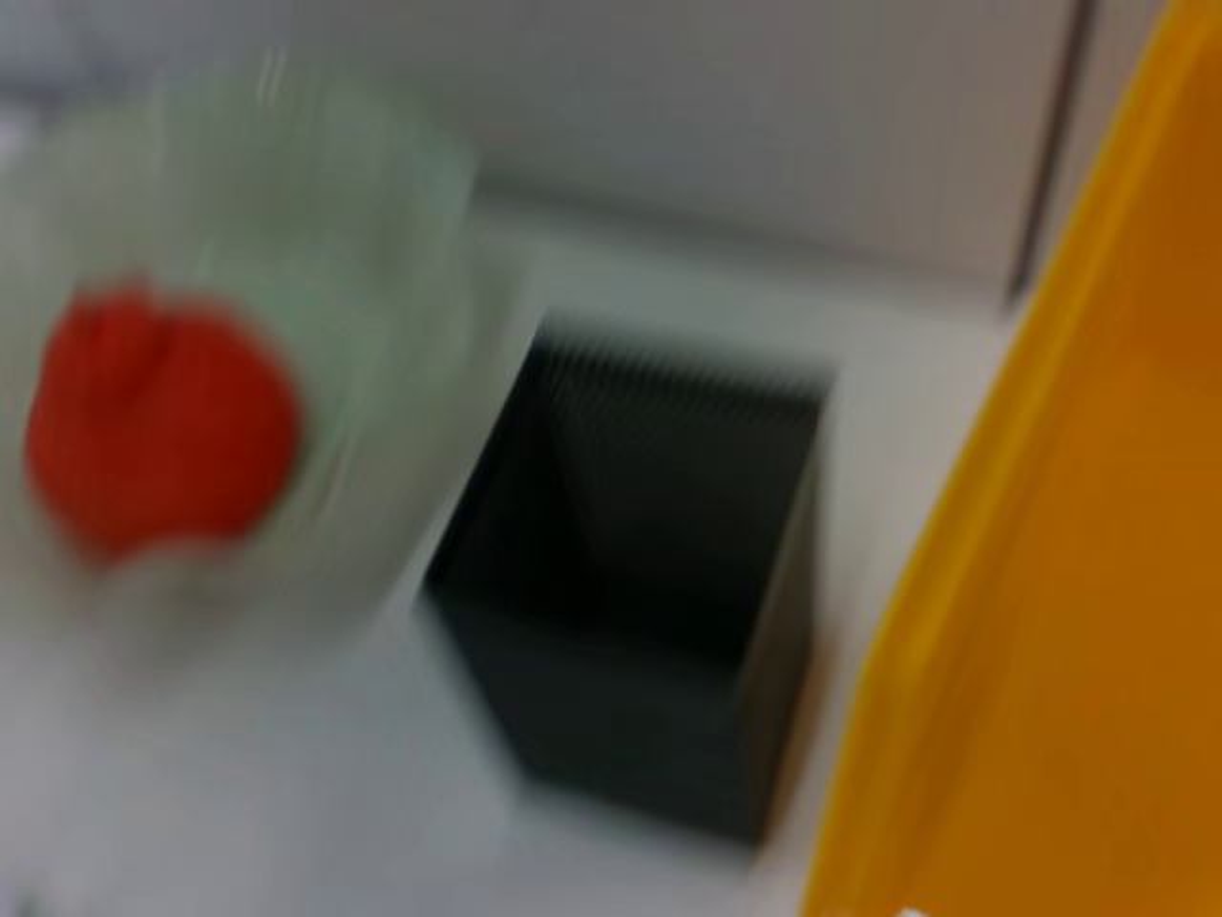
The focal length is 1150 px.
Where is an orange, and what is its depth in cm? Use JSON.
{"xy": [165, 425], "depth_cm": 34.7}
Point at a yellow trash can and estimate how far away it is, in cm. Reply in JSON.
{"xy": [1049, 631], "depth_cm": 32.5}
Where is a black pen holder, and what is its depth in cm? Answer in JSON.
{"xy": [642, 612], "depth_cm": 34.4}
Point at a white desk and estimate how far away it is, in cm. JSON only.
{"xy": [230, 782], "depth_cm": 34.3}
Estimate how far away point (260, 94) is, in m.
0.430
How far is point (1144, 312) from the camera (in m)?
0.361
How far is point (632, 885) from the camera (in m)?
0.310
